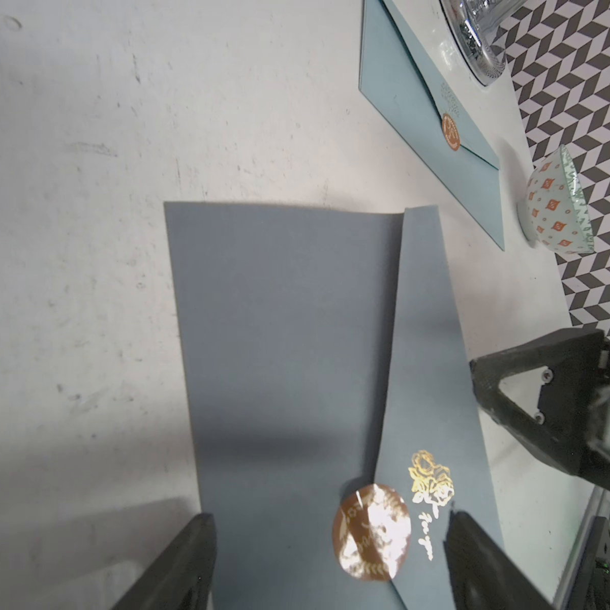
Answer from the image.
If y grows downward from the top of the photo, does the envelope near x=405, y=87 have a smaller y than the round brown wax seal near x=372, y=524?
yes

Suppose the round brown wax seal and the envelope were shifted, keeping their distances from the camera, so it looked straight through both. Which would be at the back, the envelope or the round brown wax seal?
the envelope

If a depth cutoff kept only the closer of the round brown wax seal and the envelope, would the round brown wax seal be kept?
yes

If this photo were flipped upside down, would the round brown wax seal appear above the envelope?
yes

